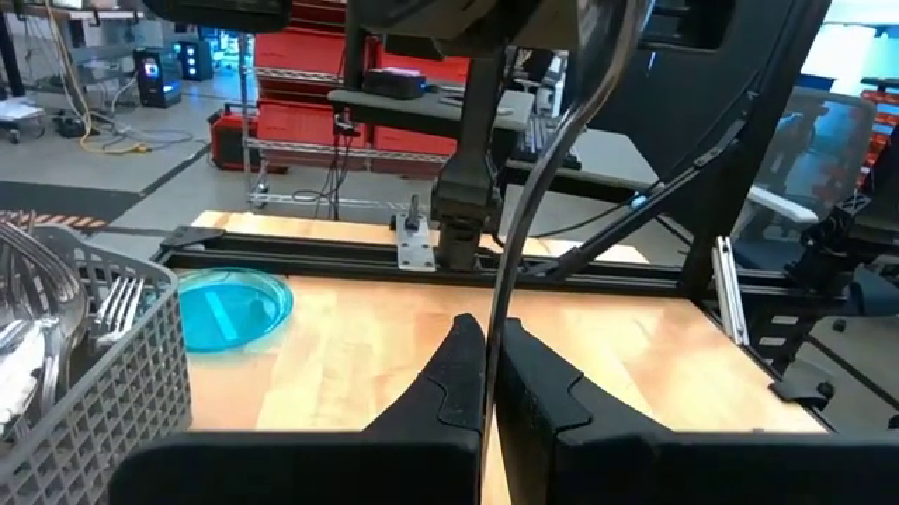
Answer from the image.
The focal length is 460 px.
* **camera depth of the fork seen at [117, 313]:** 27.6 centimeters
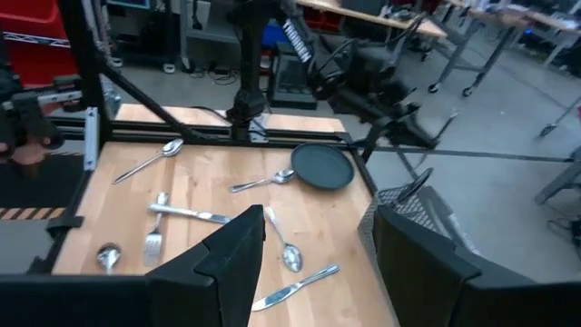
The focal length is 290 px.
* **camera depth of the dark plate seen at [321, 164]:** 87.7 centimeters
